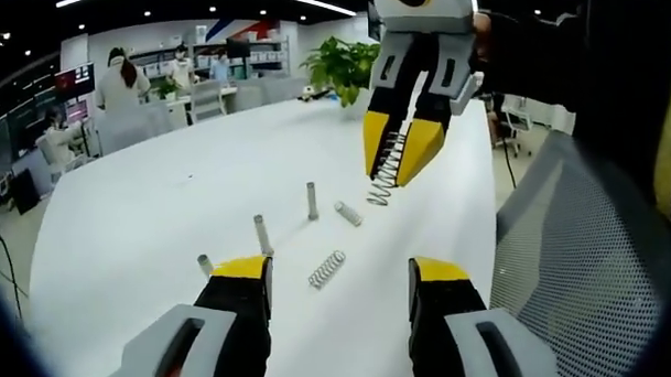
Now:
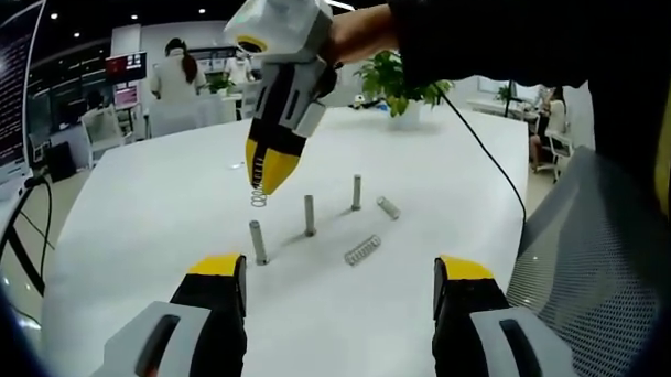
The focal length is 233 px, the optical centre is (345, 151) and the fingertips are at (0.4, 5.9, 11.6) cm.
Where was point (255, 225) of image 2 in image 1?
[204, 260]
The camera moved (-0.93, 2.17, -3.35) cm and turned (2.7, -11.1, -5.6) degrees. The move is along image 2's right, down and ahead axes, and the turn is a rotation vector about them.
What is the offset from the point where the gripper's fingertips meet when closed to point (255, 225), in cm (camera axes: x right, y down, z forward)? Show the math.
Same point in image 1: (204, 260)
Lens distortion: too large to triangulate
Depth ≈ 22.4 cm
Right of the camera ≈ -9.6 cm
Down from the camera ≈ 7.7 cm
From the fingertips = (right, down, depth) - fingertips = (-9.6, 7.7, 22.4) - (0.4, 5.9, 11.6) = (-10.0, 1.8, 10.8) cm
Between the fingers? no
